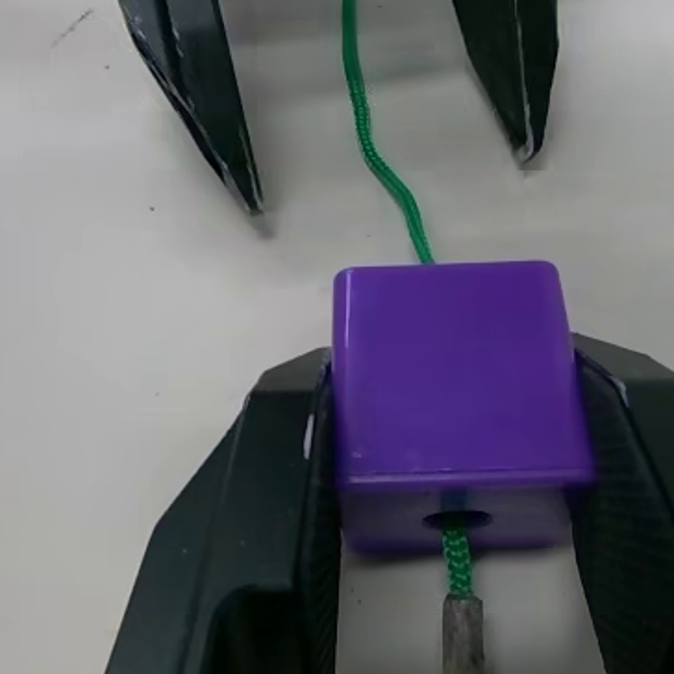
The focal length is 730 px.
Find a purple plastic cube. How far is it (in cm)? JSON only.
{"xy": [463, 384], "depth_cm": 8.3}
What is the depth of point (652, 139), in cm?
14.2
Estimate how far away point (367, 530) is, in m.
0.090
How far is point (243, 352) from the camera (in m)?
0.119
